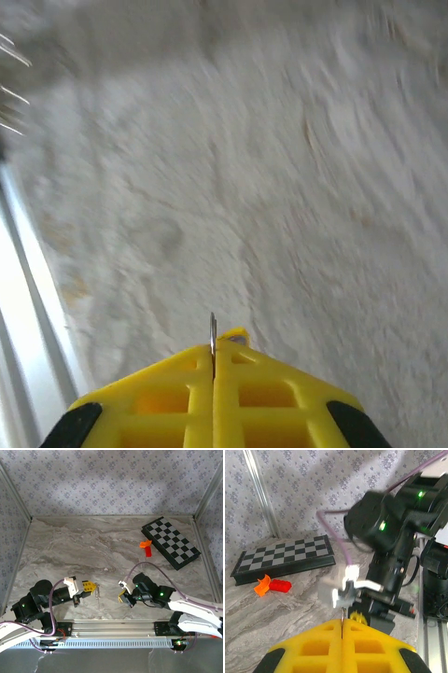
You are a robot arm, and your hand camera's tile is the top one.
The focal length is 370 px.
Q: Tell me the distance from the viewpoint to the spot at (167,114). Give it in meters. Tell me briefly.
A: Along the camera's viewing axis, the spot at (167,114) is 0.246 meters out.
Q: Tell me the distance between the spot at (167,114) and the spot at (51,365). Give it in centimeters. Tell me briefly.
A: The spot at (51,365) lies at a distance from the spot at (167,114) of about 17.4 centimeters.
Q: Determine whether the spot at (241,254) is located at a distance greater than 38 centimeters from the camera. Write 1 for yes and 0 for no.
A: 0
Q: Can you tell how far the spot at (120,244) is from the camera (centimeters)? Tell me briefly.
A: Along the camera's viewing axis, the spot at (120,244) is 22.2 centimeters out.
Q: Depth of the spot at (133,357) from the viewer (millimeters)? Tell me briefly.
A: Along the camera's viewing axis, the spot at (133,357) is 197 millimeters out.
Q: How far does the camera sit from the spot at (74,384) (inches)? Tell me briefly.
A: The spot at (74,384) has a depth from the camera of 7.9 inches.
